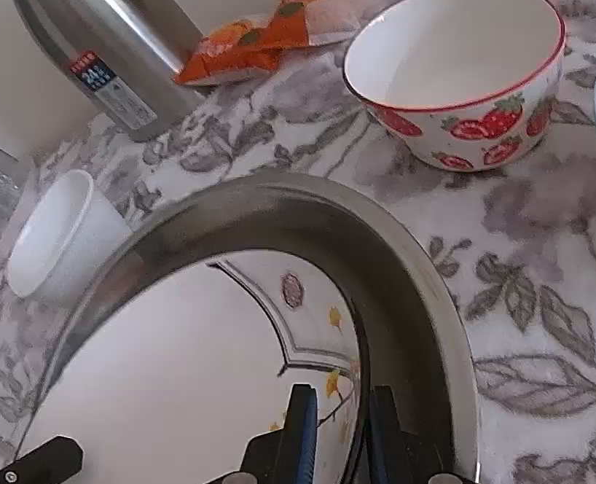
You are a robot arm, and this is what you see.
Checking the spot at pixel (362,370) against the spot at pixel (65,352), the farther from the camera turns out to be the spot at pixel (65,352).
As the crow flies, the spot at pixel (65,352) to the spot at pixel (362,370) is 6.8 inches.
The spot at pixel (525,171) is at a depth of 7.9 inches.
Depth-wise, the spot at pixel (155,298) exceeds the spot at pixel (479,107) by 1.6 inches.
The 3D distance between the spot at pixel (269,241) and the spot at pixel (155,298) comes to 2.6 inches.
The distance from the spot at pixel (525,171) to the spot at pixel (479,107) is 2.3 inches.
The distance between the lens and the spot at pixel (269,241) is 7.1 inches.
